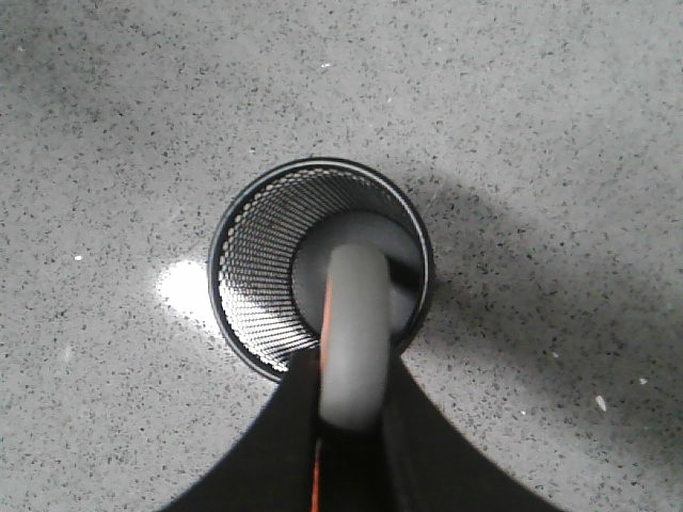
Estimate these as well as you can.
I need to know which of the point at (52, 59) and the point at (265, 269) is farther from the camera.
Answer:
the point at (52, 59)
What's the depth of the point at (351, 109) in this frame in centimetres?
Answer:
30.6 centimeters
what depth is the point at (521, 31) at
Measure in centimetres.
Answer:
29.2 centimeters
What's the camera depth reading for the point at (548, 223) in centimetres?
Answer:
27.8 centimeters
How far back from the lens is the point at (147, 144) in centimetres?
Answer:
33.0 centimeters
